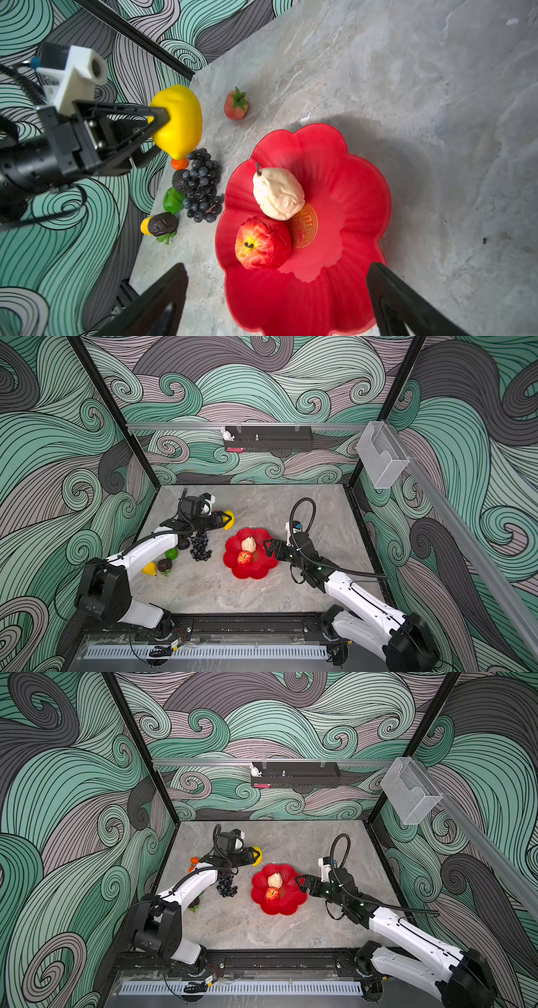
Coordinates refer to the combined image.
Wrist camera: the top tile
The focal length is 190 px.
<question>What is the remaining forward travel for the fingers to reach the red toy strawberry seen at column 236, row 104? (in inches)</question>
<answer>approximately 14.6 in</answer>
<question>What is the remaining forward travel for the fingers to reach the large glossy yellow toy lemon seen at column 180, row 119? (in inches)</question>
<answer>approximately 6.4 in</answer>
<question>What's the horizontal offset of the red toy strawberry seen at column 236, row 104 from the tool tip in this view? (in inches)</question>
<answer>left: 3.4 in</answer>
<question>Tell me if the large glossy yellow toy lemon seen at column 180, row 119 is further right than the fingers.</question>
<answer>nope</answer>
